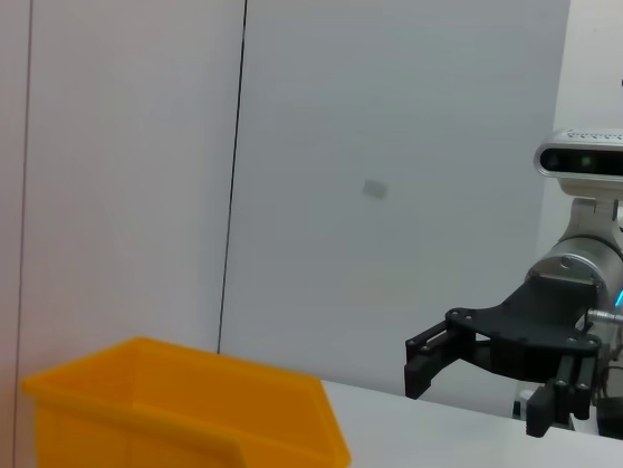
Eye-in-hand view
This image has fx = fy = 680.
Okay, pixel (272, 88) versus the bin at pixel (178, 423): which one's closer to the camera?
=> The bin at pixel (178, 423)
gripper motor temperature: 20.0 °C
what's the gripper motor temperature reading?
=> the gripper motor is at 20.0 °c.
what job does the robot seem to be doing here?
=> not clear, maybe picking or placing with a container
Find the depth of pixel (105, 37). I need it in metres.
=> Approximately 0.610 m
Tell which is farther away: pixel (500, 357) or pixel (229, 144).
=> Pixel (229, 144)
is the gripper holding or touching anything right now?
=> nothing, it looks empty
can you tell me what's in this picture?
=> a robot arm with a black gripper and a camera mounted on it is over a white surface, with a yellow-orange open container at the lower left and pale panels behind.
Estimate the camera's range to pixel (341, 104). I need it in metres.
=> Approximately 0.868 m
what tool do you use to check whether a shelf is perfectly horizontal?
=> a spirit level
